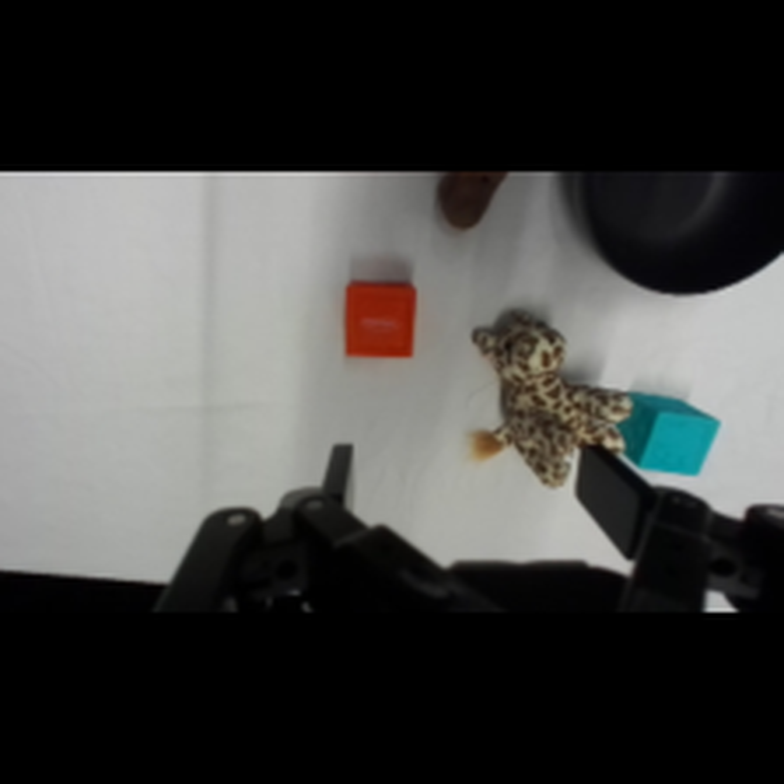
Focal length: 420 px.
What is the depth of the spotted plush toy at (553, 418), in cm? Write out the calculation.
Actual span: about 12.5 cm
Opposite edges: (553, 334), (553, 484)
Apparent span = 484 - 334 = 150 px
Depth = focal length * actual span / apparent span = 420 * 12.5 / 150 = 35.0 cm
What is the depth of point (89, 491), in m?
0.445
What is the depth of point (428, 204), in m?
0.355
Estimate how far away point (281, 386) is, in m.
0.407
